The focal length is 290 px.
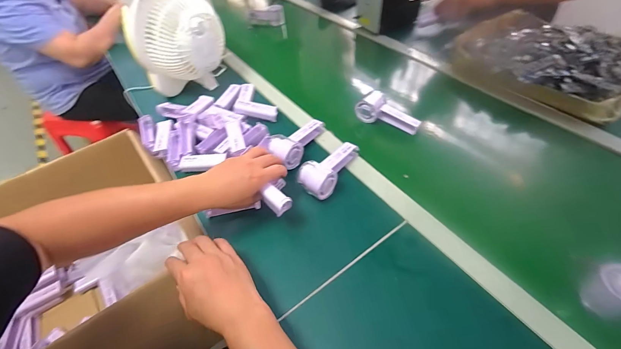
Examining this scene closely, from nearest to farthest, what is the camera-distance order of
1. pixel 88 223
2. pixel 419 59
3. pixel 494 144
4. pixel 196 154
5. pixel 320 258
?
pixel 88 223 → pixel 320 258 → pixel 196 154 → pixel 419 59 → pixel 494 144

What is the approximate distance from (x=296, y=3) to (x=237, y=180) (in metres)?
1.082

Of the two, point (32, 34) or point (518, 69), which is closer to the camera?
point (518, 69)

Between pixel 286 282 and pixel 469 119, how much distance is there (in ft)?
7.805

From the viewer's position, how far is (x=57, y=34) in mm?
977

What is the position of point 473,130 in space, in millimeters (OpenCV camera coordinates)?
(1333, -359, 2376)

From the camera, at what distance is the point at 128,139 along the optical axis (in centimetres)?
70.1

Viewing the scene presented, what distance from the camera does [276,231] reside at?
1.733 feet

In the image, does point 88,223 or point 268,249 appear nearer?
point 88,223

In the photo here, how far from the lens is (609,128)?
25.86 inches

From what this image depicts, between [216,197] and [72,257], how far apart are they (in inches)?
7.95

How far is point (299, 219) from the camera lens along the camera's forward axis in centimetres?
54.0

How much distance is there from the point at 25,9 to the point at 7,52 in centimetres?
21.0

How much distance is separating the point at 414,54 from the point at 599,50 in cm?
41.2

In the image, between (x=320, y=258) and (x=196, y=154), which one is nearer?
(x=320, y=258)

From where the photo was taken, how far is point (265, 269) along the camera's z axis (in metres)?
0.483

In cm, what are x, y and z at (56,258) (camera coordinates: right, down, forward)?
(-33.7, 11.1, 38.5)

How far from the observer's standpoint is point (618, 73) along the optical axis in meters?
0.621

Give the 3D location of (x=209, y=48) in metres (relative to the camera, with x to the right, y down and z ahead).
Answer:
(-0.258, -0.321, 0.741)

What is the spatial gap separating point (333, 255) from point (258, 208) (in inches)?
6.64

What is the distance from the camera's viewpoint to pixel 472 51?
76.2 centimetres

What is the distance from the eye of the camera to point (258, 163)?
0.493 m

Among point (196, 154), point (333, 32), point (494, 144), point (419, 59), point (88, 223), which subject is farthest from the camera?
point (494, 144)
